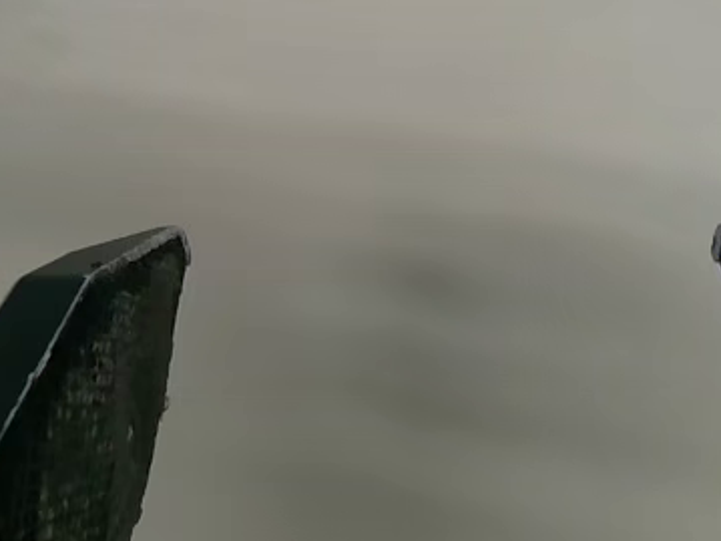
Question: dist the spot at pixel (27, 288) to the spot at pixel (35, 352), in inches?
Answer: approx. 0.4 in

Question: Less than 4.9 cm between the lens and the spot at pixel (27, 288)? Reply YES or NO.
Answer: NO

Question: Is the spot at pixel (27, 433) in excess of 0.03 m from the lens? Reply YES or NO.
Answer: YES

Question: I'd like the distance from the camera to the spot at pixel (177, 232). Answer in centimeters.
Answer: approx. 9.9 cm

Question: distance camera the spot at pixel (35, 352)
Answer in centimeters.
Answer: approx. 6.3 cm

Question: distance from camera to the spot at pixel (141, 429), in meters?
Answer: approx. 0.084 m

